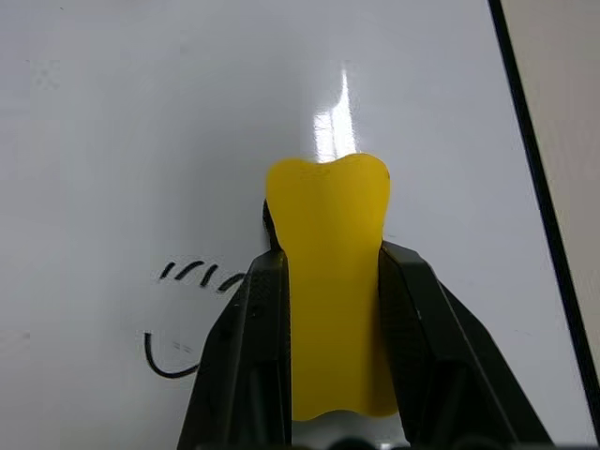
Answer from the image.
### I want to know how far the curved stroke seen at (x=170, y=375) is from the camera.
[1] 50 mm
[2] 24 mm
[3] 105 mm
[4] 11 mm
3

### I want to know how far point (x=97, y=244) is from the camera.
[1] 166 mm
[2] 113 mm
2

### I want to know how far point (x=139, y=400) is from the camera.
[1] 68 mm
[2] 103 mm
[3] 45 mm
2

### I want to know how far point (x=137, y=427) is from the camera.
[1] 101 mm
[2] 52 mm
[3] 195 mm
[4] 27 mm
1

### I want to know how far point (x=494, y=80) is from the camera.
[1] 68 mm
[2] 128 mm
2

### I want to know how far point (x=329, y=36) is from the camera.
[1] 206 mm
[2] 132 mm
2

